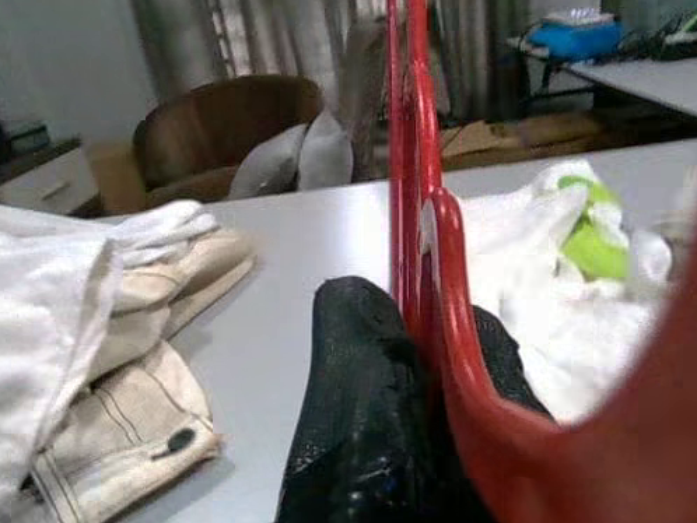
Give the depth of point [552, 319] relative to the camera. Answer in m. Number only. 0.274
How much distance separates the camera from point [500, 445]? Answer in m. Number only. 0.064
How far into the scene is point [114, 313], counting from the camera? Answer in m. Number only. 0.374
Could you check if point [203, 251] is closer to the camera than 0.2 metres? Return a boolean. false
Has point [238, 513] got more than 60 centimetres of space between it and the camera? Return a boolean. false
